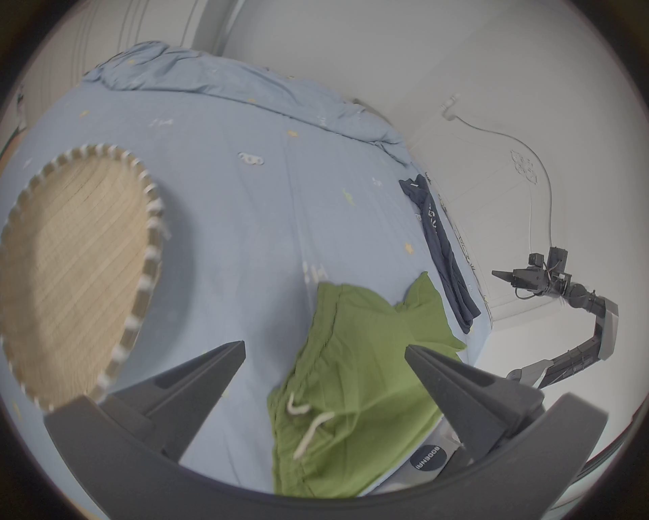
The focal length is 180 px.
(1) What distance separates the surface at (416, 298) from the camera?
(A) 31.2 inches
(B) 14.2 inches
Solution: (B) 14.2 inches
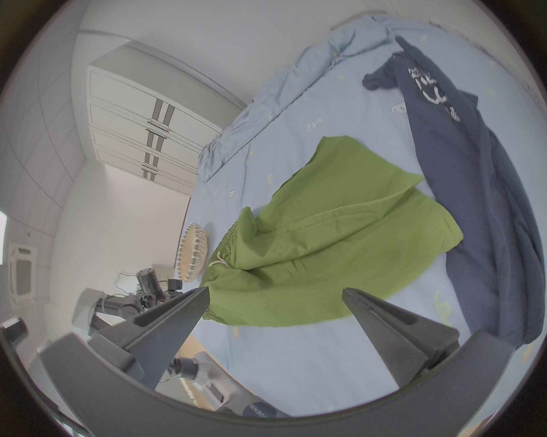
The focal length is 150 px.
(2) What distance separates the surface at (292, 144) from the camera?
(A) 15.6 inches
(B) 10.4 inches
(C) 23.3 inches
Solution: (A) 15.6 inches
